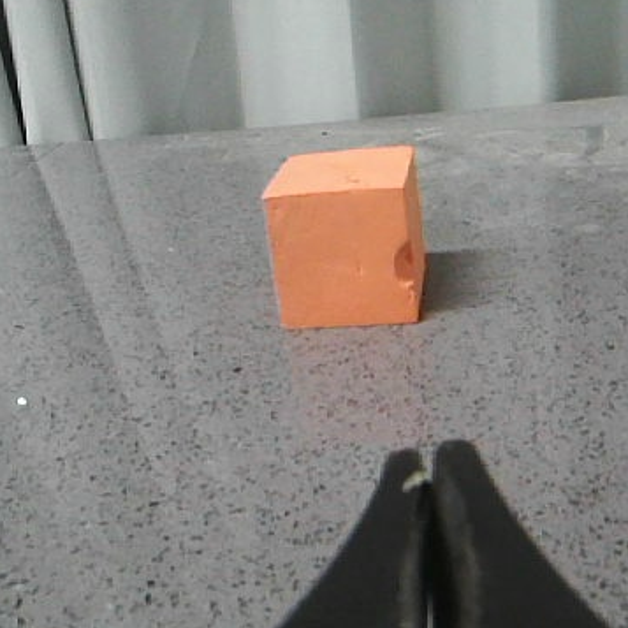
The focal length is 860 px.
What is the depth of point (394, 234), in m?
0.357
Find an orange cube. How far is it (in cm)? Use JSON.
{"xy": [340, 208], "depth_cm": 35.3}
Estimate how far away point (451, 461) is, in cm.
10.6
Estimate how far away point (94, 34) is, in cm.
70.1
